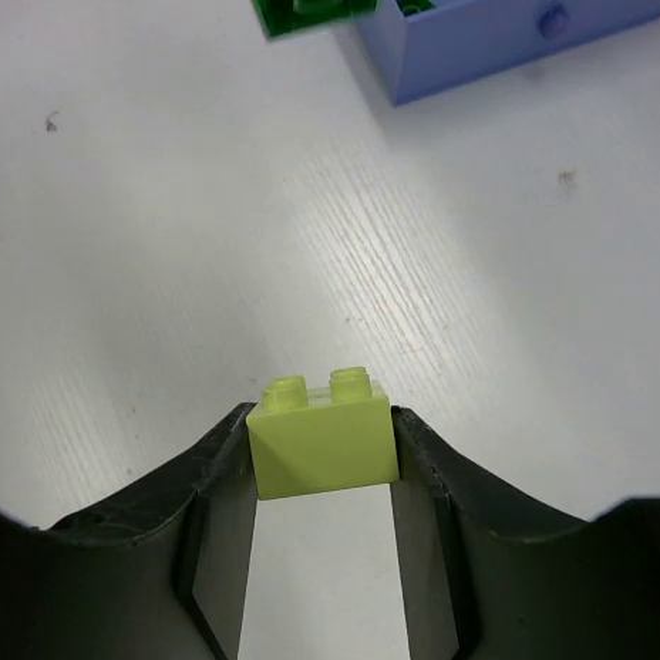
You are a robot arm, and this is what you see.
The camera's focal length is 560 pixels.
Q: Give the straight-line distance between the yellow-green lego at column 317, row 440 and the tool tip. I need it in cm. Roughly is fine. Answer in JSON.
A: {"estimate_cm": 3}
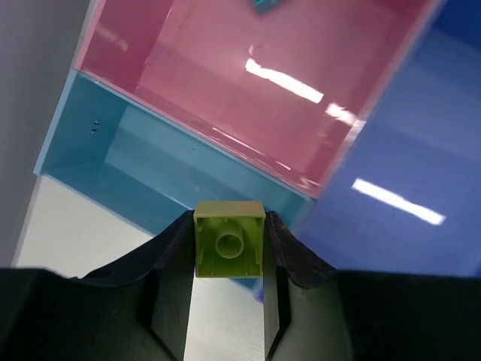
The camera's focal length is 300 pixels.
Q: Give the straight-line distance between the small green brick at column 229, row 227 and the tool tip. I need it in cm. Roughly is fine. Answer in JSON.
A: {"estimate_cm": 2}
